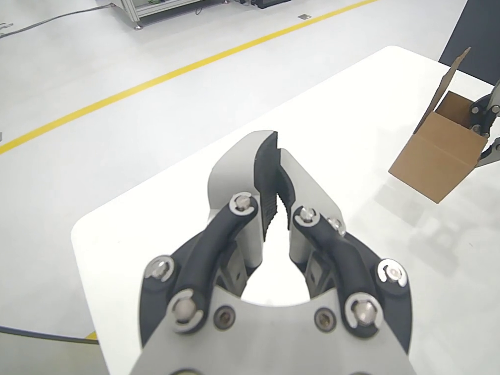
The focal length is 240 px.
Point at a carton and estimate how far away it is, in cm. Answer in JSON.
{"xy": [435, 156], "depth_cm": 30.0}
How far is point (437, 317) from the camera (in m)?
0.299
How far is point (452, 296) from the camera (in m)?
0.314
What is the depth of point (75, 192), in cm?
121.8
